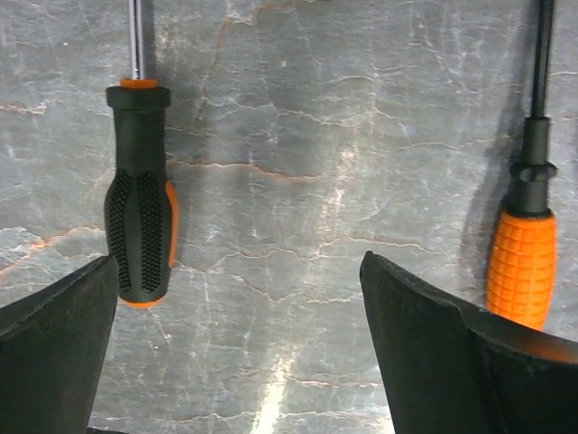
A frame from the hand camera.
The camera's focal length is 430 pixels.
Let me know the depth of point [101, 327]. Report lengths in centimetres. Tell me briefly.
Depth: 12.5 centimeters.

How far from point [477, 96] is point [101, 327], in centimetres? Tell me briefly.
Approximately 17.4 centimeters.

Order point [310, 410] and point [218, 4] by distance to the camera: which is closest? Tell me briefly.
Point [218, 4], by the look of it.

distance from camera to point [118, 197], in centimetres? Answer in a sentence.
That's 16.6 centimeters.

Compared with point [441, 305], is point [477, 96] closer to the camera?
No

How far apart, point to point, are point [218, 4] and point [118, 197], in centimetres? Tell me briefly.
~8.5 centimeters

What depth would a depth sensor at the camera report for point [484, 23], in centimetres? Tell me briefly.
17.9 centimeters from the camera.

